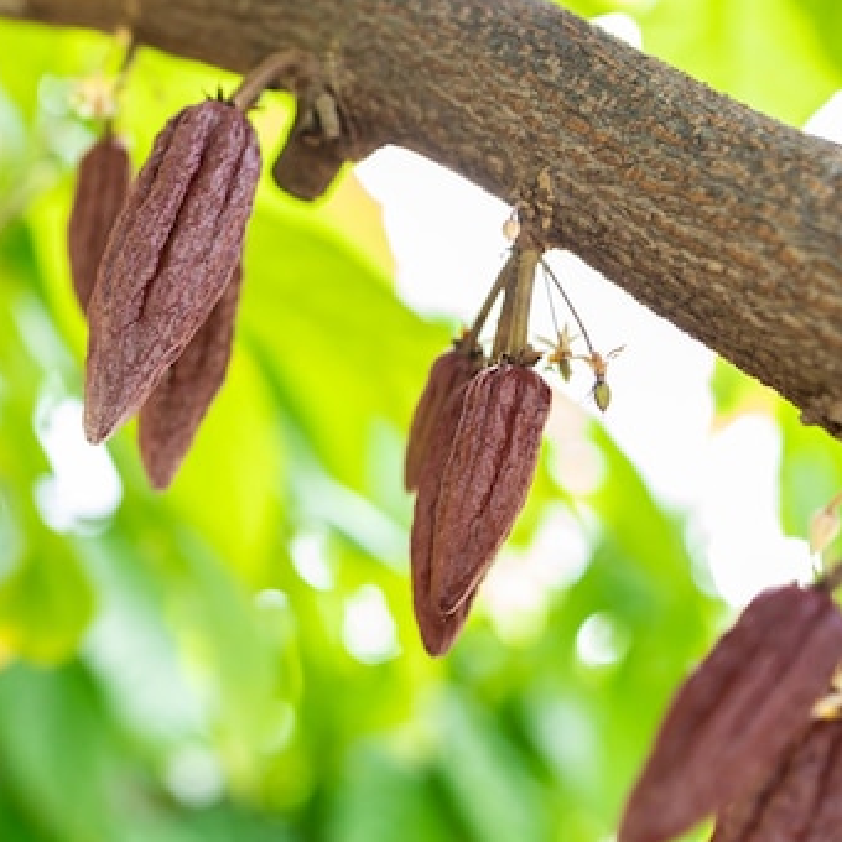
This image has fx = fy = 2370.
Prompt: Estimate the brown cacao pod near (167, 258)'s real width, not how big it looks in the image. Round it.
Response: roughly 3 cm

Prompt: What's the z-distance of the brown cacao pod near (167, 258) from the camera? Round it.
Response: roughly 52 cm

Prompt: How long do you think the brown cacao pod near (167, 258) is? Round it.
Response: roughly 8 cm

